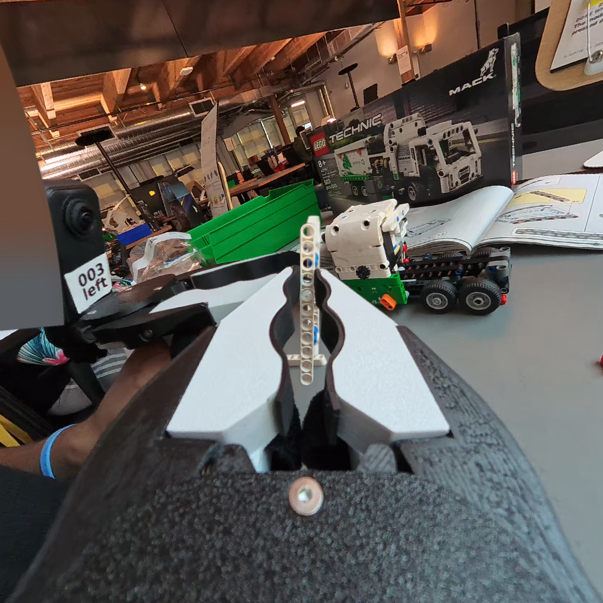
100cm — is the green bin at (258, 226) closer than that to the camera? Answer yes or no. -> yes
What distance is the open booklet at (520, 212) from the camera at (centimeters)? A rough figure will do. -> about 31cm
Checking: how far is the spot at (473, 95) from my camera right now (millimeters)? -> about 378mm
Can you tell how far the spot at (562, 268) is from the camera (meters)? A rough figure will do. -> about 0.24m
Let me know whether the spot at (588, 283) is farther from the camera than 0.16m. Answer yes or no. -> yes
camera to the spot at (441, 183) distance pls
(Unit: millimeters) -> about 469mm
